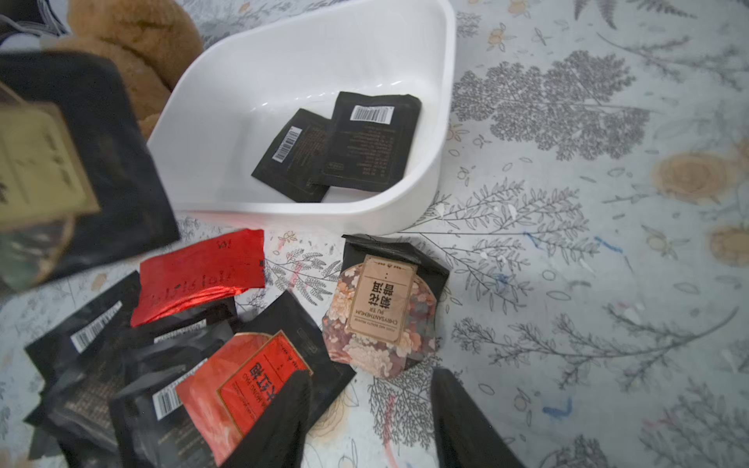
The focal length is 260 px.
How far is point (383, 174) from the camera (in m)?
0.20
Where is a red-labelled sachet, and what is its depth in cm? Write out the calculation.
Location: (212, 270)
Edges: (140, 292), (263, 254)
Apparent size = √((263 − 140)² + (292 − 254)²) = 129 px
Real size ≈ 10.0 cm
Distance = focal length × real size ÷ apparent size = 260 × 10.0 ÷ 129 = 20.2 cm
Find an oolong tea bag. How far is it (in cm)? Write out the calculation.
Location: (378, 320)
Edges: (333, 300), (434, 317)
Apparent size = √((434 − 333)² + (317 − 300)²) = 102 px
Real size ≈ 6.8 cm
Distance = focal length × real size ÷ apparent size = 260 × 6.8 ÷ 102 = 17.3 cm
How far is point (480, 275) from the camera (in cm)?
16.4
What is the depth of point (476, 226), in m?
0.17
